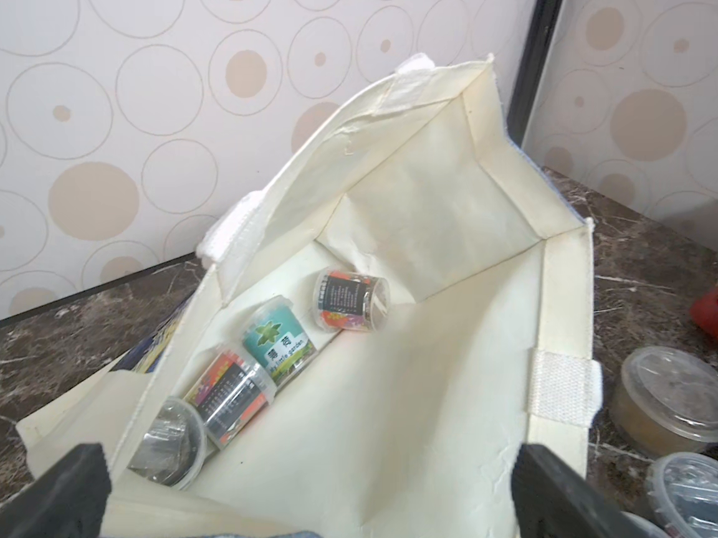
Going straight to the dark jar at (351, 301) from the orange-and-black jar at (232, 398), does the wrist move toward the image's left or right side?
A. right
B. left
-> A
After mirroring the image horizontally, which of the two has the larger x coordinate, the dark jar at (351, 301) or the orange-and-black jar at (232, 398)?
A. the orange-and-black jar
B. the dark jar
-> A
